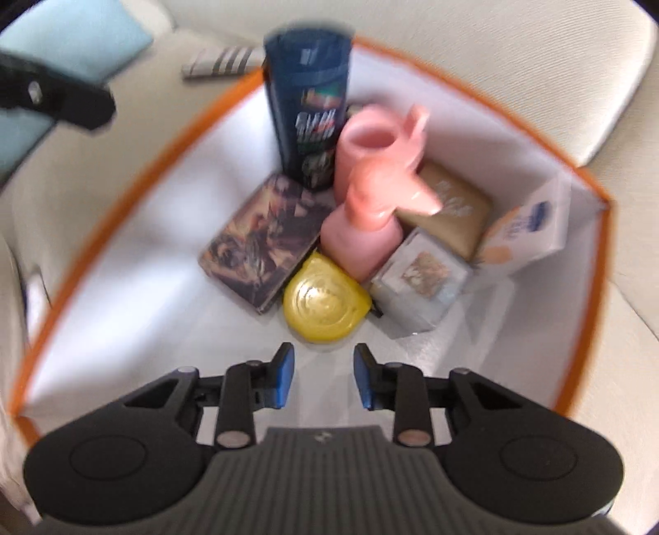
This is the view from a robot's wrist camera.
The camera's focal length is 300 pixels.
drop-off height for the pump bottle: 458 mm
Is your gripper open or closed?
It is open.

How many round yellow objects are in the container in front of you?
There is one round yellow object in the container.

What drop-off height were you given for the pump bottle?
The drop-off height given is 458 mm.

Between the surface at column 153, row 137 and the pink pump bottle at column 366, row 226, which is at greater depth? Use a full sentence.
Out of the surface at column 153, row 137 and the pink pump bottle at column 366, row 226, the one further from the camera is the surface at column 153, row 137.

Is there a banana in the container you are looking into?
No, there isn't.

